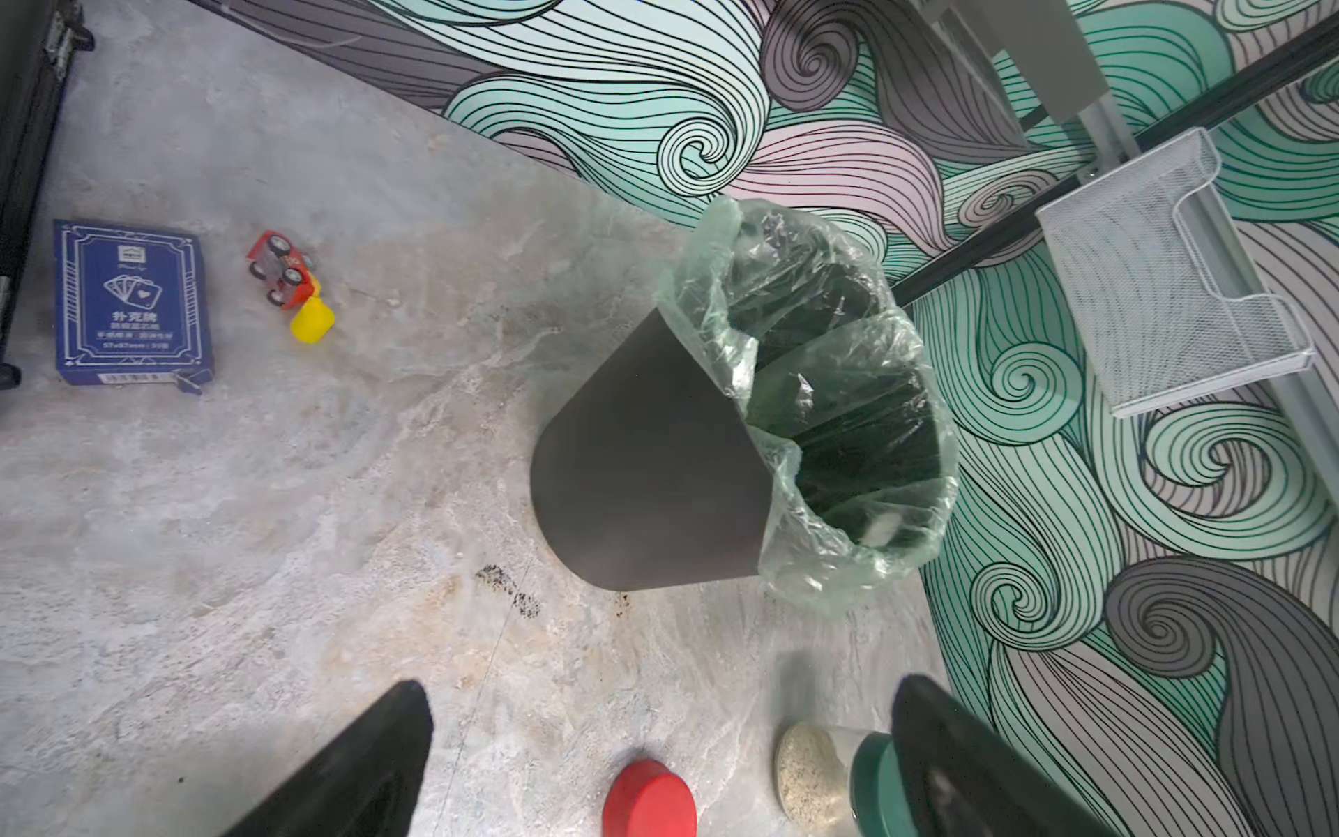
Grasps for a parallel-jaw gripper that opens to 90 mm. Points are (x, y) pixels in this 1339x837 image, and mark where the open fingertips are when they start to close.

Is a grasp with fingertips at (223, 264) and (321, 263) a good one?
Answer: Yes

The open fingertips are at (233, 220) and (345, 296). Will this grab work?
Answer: No

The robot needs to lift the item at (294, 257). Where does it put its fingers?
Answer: [[225, 269], [340, 344]]

